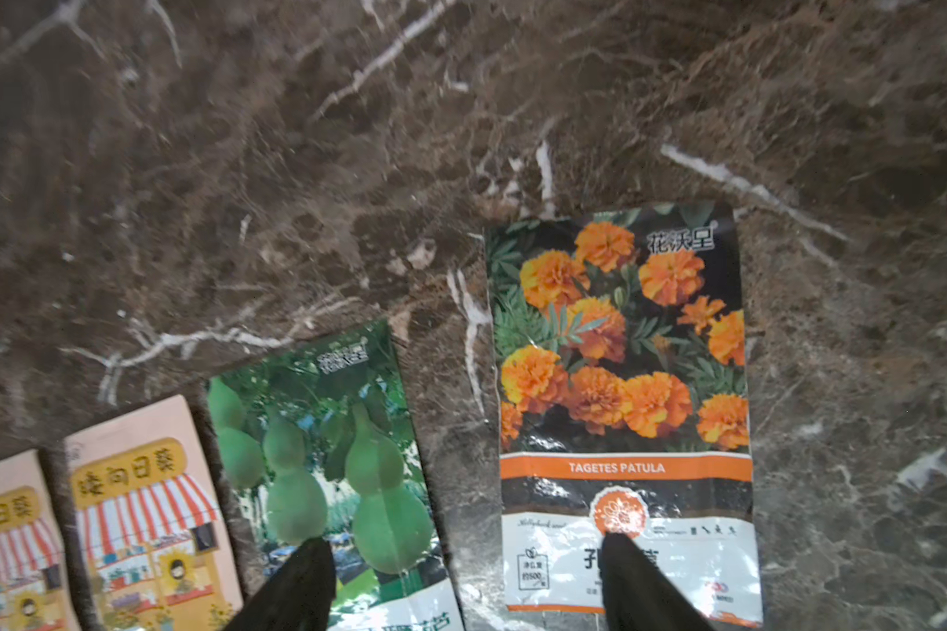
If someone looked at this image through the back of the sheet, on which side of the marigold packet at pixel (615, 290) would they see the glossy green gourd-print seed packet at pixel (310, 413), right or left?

right

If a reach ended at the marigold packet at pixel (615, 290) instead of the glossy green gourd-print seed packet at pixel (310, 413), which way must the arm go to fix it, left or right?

left

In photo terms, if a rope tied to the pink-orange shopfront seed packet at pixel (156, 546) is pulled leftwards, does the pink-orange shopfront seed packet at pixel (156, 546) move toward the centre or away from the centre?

away from the centre

